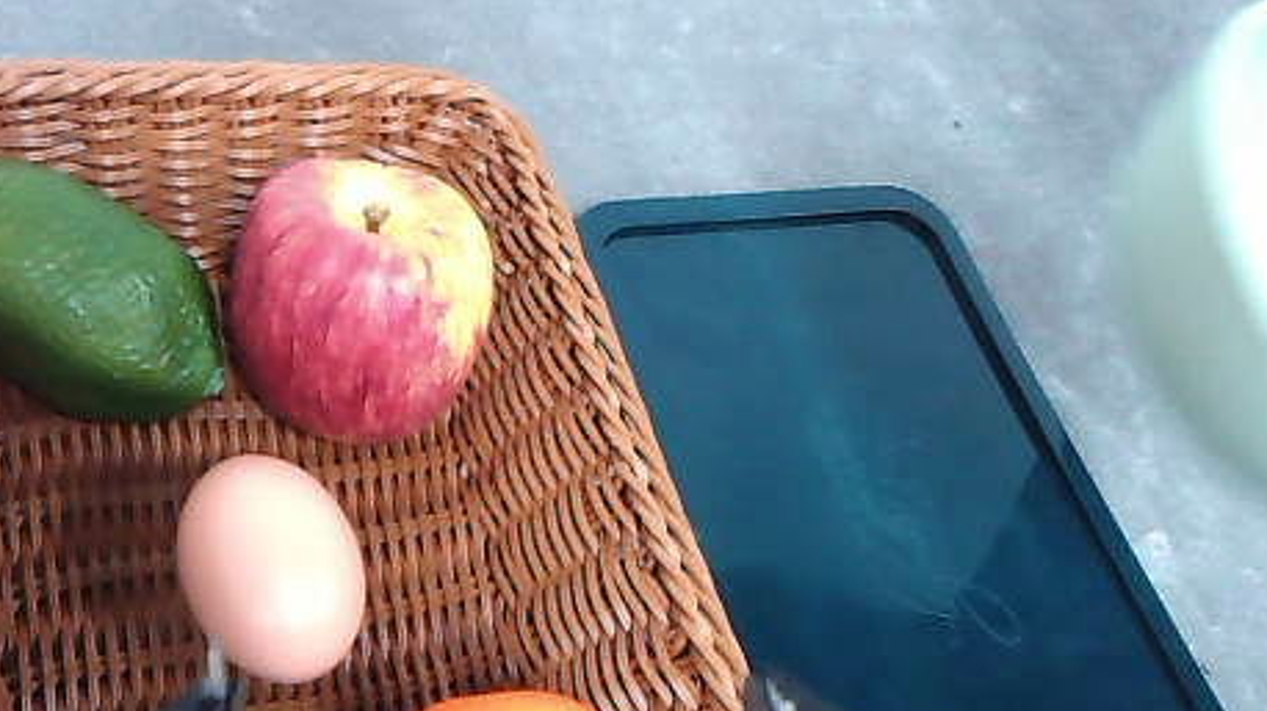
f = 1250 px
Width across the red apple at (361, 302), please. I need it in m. It measures about 0.066 m.
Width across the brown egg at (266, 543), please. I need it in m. It measures about 0.045 m.
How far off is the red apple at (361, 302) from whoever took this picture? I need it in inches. Its depth is about 12.2 in.
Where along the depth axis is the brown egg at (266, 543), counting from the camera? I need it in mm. Around 301 mm.
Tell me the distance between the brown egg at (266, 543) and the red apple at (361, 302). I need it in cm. Roughly 6.3 cm.
